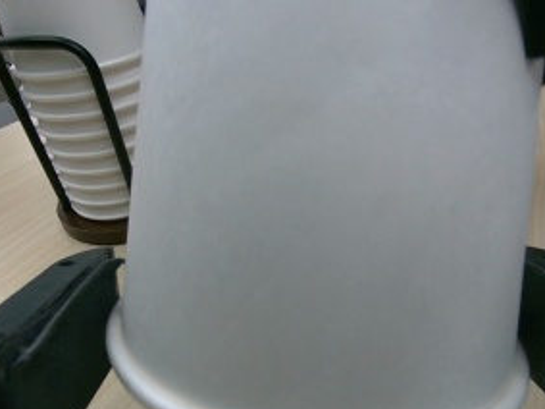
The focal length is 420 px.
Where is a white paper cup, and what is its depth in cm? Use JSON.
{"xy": [322, 240], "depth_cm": 5.6}
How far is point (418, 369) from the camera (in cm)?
6.0
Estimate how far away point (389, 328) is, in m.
0.06
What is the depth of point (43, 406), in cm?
6.4
